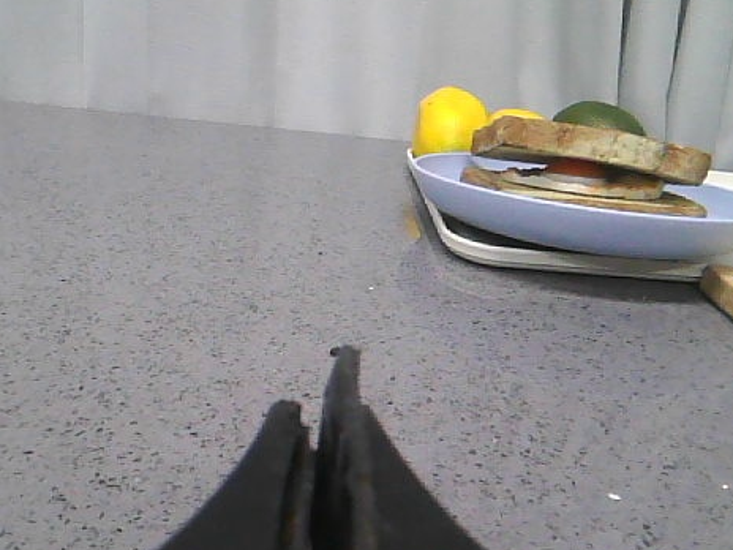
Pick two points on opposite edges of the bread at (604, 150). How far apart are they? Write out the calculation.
Actual size ≈ 14.6 cm
Opposite edges: (474, 133), (710, 165)
Size in pixels = √((710 − 474)² + (165 − 133)²) = 238 px
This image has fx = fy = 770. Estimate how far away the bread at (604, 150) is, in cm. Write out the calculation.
Distance from the camera = focal length × actual size / size in pixels = 770 × 14.6 / 238 = 47.2 cm
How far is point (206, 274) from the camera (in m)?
0.41
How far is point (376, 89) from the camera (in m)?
0.77
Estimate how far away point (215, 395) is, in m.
0.30
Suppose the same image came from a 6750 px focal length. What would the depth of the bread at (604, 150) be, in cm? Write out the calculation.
Distance from the camera = focal length × actual size / size in pixels = 6750 × 14.6 / 238 = 414.1 cm
